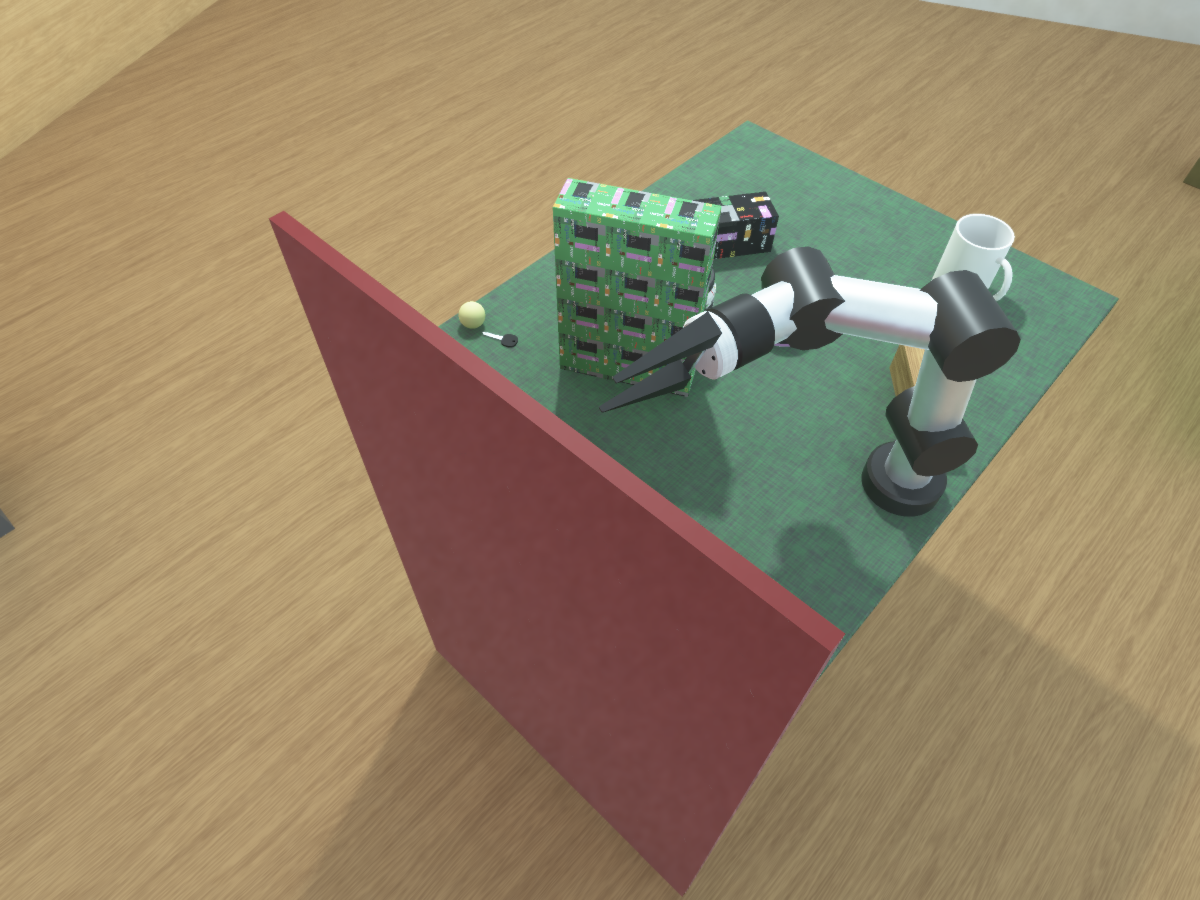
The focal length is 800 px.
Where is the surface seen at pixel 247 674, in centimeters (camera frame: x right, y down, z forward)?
(-81.3, 51.8, 185.0)

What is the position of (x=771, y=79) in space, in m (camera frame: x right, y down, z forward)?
(0.735, -1.588, 3.438)

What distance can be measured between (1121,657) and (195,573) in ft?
7.389

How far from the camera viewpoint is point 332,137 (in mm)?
3147

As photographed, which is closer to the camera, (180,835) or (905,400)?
(905,400)

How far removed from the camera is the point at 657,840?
1435 millimetres

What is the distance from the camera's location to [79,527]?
2080 mm

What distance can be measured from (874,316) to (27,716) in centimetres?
197.3

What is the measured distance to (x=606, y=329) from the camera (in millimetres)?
1075

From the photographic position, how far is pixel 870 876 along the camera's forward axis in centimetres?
161.2

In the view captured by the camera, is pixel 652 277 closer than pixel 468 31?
Yes

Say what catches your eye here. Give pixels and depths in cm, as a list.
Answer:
- box (627, 273): 98.8 cm

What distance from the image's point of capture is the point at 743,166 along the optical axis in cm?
147.0

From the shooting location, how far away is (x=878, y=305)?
81.7cm

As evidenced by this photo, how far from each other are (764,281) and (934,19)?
3.693 meters

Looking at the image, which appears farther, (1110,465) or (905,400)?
(1110,465)

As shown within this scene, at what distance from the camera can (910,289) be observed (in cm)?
81.9

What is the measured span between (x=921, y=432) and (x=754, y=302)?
0.266 meters
